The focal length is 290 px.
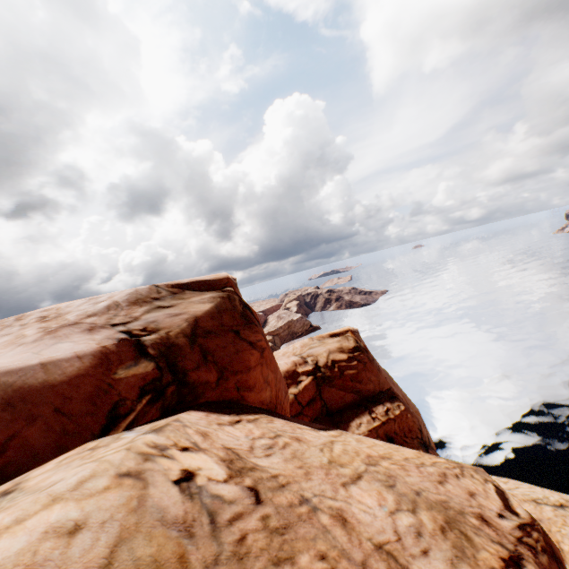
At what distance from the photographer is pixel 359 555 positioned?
3988mm

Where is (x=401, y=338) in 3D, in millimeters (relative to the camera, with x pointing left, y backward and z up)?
(-31067, -75798, -14481)

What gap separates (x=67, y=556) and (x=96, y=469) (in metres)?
1.14

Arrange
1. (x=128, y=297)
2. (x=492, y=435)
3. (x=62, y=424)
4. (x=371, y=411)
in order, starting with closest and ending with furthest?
(x=62, y=424) → (x=128, y=297) → (x=371, y=411) → (x=492, y=435)

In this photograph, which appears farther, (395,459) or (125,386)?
(395,459)

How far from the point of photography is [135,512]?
3.44 meters

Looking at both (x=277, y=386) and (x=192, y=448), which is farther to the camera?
(x=277, y=386)

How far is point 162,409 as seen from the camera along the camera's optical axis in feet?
22.2

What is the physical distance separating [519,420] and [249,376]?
4487 cm

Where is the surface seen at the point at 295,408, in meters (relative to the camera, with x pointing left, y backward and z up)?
(-0.76, -20.08, -8.73)

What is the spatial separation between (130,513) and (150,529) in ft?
1.00

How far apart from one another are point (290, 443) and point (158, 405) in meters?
3.18

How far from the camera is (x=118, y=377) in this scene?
650 centimetres

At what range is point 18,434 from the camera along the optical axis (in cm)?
487

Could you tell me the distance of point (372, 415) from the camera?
2133cm

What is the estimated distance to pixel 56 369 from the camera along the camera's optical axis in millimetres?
5977

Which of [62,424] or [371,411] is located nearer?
[62,424]

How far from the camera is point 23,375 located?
18.3 feet

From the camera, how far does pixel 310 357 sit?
24860mm

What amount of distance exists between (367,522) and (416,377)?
57.1 metres

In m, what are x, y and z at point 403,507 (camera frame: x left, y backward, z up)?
(-2.15, -5.15, -4.03)

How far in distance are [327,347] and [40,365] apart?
2318 centimetres

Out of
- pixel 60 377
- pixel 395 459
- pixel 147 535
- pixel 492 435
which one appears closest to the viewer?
pixel 147 535
